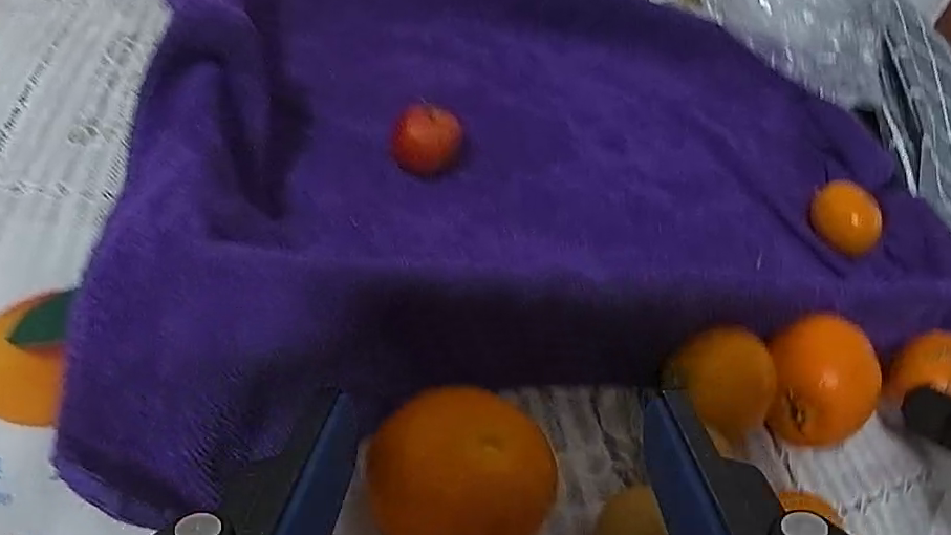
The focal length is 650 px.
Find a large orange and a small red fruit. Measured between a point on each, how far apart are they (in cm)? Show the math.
Large orange: at (827, 364), depth ~ 17.3 cm
Small red fruit: at (426, 142), depth ~ 20.5 cm
Gap in the image plane ~ 14.0 cm
Depth gap = 20.5 - 17.3 = 3.2 cm
Straight-line distance = sqrt(gap in the image plane**2 + depth gap**2) = sqrt(14.0**2 + 3.2**2) = 14.4 cm
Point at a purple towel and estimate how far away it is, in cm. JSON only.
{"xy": [624, 204], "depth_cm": 24.1}
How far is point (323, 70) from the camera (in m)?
0.238
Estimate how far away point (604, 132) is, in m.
0.275
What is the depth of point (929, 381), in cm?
19.3
